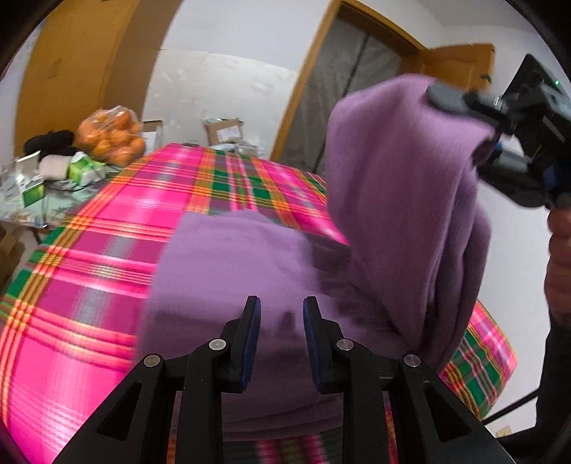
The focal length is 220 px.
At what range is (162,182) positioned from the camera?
1.028ft

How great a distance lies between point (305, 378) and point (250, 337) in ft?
0.152

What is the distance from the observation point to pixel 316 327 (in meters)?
0.090

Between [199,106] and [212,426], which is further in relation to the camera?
[199,106]

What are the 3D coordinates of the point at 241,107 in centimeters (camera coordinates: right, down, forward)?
(-27.6, -88.8, 119.8)

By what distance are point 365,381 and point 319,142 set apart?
189.5cm

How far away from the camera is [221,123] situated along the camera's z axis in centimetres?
114.6

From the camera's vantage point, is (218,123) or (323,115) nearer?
(218,123)

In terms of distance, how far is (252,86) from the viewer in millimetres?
1129

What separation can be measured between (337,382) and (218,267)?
0.112 m

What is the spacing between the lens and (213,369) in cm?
6.3

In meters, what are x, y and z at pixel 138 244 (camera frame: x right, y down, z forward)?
(-0.147, 0.000, 0.188)

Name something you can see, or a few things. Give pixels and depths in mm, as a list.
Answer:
- purple garment (232, 257): 159 mm
- pink plaid cloth (107, 250): 164 mm

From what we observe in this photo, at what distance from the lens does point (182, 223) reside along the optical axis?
0.205m

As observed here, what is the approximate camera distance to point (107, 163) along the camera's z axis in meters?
0.554

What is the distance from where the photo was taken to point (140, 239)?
7.64 inches

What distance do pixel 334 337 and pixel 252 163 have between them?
568 mm

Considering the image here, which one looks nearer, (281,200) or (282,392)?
(282,392)
